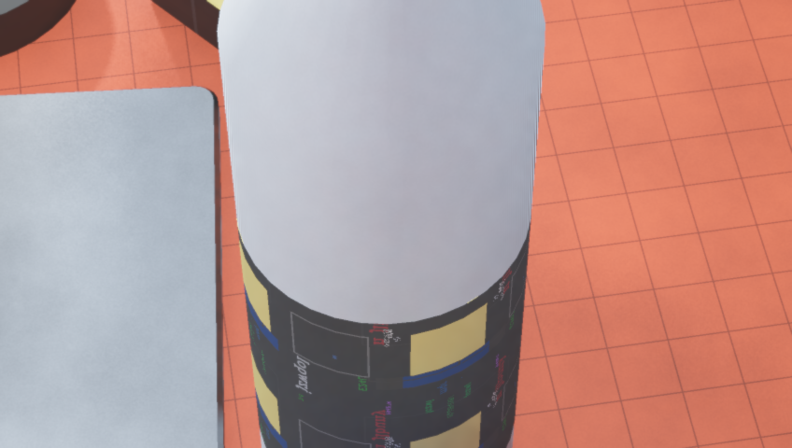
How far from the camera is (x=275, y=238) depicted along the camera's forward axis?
59.0 cm

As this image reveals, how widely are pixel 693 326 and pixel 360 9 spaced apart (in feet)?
1.00

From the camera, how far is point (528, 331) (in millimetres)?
787

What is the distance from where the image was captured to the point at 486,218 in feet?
1.91

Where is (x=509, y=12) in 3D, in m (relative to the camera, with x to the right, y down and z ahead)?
(0.029, -0.055, 0.547)

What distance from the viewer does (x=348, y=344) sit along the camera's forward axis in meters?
0.61

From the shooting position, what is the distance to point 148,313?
77.7 cm

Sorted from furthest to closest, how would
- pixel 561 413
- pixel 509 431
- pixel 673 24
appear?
pixel 673 24, pixel 561 413, pixel 509 431

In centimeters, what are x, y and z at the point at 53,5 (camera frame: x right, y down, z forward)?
(-14.1, -9.0, 87.0)

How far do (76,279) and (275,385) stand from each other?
0.15 metres

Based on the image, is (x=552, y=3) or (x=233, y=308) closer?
(x=233, y=308)

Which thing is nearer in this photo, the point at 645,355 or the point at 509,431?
the point at 509,431

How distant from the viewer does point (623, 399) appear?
770 mm

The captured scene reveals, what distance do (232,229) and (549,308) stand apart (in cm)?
12.6

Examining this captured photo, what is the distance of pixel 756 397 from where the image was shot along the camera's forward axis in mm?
770

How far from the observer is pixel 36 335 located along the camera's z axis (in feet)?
2.53

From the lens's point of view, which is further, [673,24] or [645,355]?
[673,24]

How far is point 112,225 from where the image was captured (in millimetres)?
801

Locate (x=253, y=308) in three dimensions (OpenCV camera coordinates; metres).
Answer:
(-0.043, 0.026, 0.642)

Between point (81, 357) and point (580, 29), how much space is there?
255 mm

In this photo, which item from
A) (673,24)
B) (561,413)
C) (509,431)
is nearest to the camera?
(509,431)

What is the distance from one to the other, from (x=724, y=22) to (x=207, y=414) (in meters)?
0.28

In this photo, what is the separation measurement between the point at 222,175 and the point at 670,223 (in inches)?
6.91
